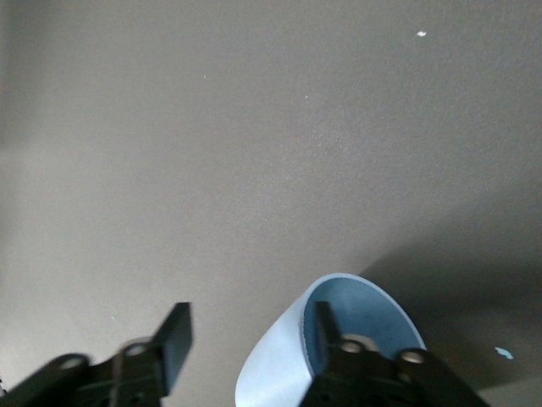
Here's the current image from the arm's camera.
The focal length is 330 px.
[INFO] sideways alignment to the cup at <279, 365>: right: 13 mm
